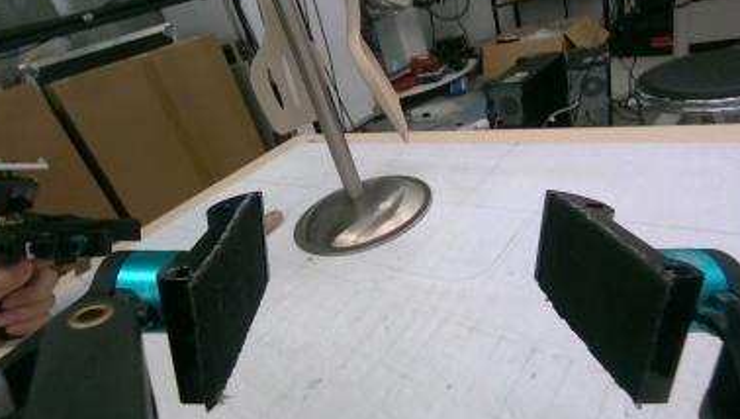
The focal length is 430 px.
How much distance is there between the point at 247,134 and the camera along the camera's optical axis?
2.238m

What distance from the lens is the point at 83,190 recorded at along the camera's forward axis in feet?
5.765

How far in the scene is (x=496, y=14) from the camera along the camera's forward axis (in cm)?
314.1

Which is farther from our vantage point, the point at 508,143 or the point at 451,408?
the point at 508,143

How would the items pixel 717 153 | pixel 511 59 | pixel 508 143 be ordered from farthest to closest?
pixel 511 59 > pixel 508 143 > pixel 717 153

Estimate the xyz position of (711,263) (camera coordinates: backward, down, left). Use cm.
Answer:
(-7.5, 0.9, -5.9)

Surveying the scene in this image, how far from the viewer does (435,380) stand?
23.9cm

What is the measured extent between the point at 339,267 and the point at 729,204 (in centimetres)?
28.3

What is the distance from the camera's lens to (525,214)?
351mm

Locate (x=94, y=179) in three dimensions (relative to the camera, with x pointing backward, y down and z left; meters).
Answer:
(-1.810, -0.132, 1.200)

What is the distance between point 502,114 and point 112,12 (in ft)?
4.645

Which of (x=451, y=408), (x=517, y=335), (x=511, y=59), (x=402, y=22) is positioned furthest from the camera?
(x=402, y=22)

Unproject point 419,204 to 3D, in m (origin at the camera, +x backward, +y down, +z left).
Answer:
(-0.408, -0.005, -0.047)

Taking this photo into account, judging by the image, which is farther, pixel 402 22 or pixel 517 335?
pixel 402 22

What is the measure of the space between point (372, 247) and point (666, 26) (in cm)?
292.5

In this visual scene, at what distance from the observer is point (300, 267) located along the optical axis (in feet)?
1.265

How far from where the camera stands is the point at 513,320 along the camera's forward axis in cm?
25.9

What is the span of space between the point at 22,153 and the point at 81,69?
504 mm

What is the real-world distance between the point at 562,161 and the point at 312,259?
25.3cm

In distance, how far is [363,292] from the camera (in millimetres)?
326

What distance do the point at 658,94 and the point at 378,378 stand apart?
1.056 m

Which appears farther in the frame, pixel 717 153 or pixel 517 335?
pixel 717 153

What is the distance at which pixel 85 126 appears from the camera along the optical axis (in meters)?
1.725
